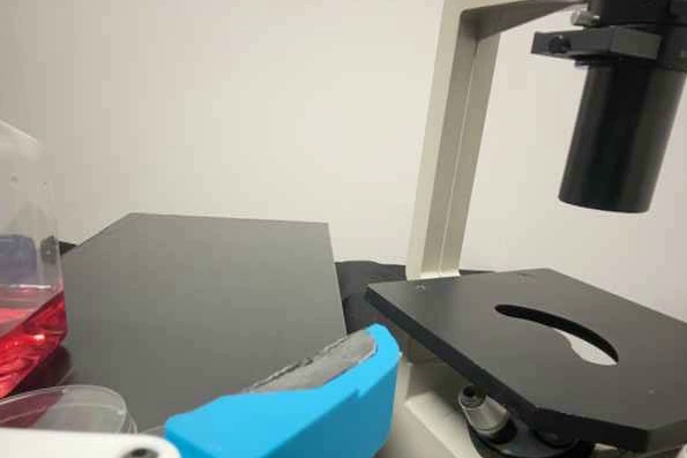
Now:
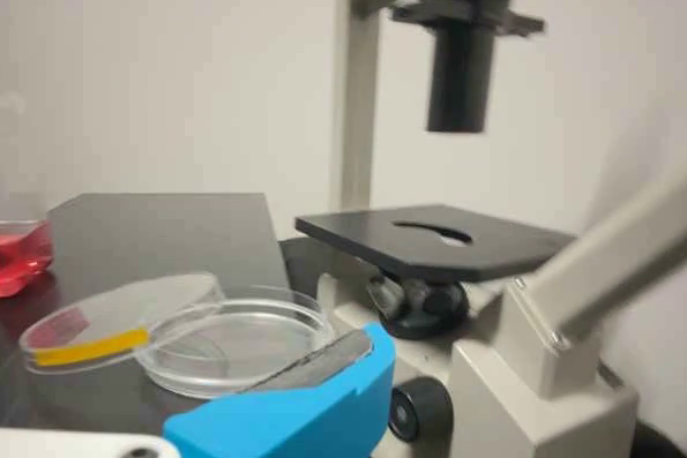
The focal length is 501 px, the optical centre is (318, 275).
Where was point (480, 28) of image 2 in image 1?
[664, 72]
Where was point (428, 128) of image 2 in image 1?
[565, 198]
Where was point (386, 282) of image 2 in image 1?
[487, 401]
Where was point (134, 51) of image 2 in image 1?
[202, 52]
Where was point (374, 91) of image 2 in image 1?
[481, 129]
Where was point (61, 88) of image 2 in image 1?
[125, 87]
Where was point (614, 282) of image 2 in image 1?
out of view
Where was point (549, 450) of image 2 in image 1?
out of view
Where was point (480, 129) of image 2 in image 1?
[644, 208]
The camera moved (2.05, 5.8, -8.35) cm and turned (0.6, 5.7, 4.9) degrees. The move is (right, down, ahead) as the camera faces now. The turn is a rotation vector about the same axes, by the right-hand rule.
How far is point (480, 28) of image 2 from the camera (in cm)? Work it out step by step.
Match in image 1: (664, 72)
Lens distortion: small
Corrected for the turn = (664, 72) rotated by (-0.6, -5.7, -4.9) degrees = (577, 65)
Disparity in x = 577 - 480 = 97 px
Pixels from centre = 577 - 318 = 259 px
Depth = (focal length × move right - pixels from centre × move ahead) / disparity = (501 × 2.05 - 259 × (-8.35)) / 97 = (1027.05 - (-2162.65)) / 97 = 3189.7 / 97 = 32.9 cm
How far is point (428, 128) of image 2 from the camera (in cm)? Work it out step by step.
Match in image 1: (565, 198)
Lens distortion: small
Corrected for the turn = (565, 198) rotated by (-0.6, -5.7, -4.9) degrees = (499, 189)
Disparity in x = 499 - 428 = 71 px
Pixels from centre = 499 - 318 = 181 px
Depth = (focal length × move right - pixels from centre × move ahead) / disparity = (501 × 2.05 - 181 × (-8.35)) / 71 = (1027.05 - (-1511.35)) / 71 = 2538.4 / 71 = 35.8 cm
